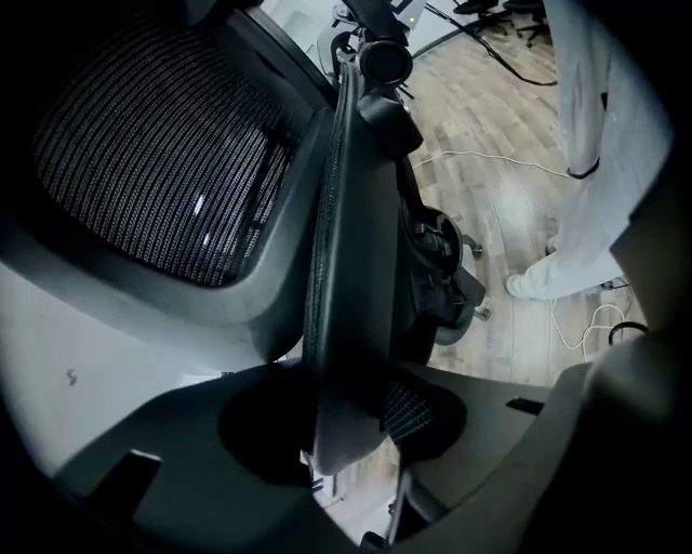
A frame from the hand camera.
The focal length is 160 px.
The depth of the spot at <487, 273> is 720 mm.
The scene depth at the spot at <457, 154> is 884 mm.
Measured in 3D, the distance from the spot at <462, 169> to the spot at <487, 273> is 739 mm.
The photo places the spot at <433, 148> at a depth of 1045 mm.
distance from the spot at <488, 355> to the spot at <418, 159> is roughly 1501 mm
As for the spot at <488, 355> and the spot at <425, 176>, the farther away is the spot at <425, 176>.
